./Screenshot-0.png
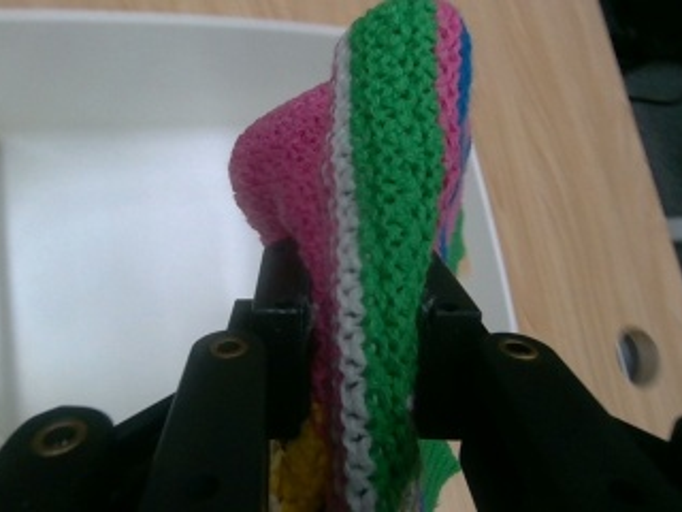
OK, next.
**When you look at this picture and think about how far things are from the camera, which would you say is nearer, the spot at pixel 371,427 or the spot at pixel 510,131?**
The spot at pixel 371,427.

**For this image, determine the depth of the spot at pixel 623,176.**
457 millimeters.

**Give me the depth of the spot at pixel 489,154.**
394 millimeters.

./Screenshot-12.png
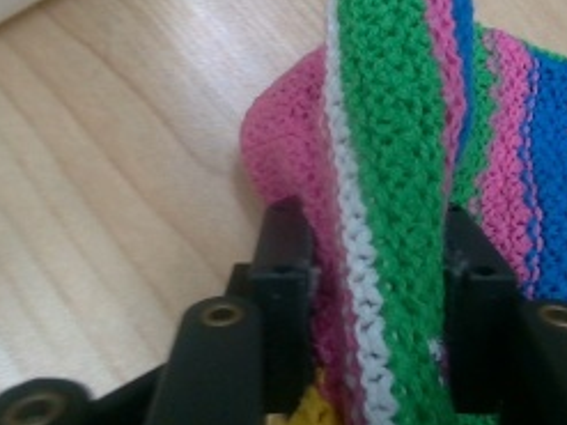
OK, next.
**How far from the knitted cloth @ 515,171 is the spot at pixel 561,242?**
16 millimeters.

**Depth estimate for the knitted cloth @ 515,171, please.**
92 millimeters.

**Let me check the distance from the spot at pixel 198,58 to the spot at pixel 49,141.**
40 millimeters.

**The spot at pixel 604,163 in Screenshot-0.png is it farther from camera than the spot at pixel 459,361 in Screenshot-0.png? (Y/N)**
Y.

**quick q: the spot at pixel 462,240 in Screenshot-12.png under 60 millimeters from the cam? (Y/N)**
N.

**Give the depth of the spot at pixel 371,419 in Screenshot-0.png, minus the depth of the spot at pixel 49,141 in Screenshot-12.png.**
-43 millimeters.

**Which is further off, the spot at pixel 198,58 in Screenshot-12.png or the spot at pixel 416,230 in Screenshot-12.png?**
The spot at pixel 198,58 in Screenshot-12.png.

